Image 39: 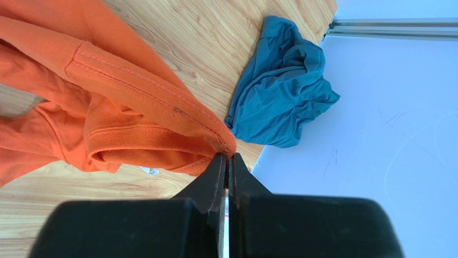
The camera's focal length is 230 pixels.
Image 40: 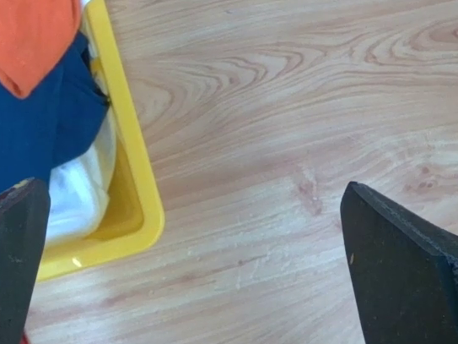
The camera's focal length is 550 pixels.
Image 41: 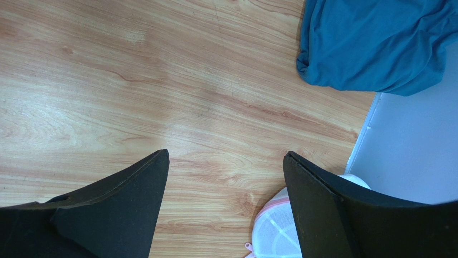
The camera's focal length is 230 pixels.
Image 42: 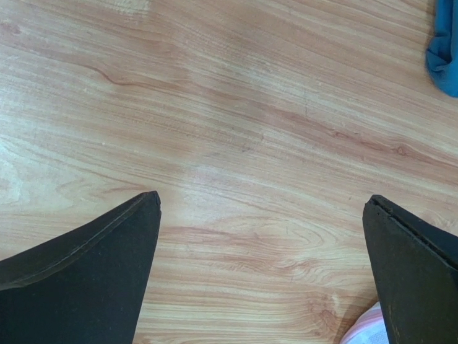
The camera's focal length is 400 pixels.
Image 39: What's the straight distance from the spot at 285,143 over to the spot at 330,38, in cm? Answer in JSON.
{"result_cm": 31.9}
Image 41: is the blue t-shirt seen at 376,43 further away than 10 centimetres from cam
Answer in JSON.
{"result": true}
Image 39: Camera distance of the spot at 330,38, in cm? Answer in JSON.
{"result_cm": 61.8}
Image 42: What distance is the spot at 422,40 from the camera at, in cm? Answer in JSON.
{"result_cm": 26.6}
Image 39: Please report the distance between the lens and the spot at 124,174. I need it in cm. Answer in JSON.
{"result_cm": 35.6}
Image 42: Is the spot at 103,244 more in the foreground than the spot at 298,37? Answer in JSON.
{"result": true}
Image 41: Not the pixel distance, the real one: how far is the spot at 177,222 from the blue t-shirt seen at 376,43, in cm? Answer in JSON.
{"result_cm": 35.6}
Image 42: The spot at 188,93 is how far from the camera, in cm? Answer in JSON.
{"result_cm": 25.0}
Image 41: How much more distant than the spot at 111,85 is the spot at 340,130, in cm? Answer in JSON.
{"result_cm": 11.0}
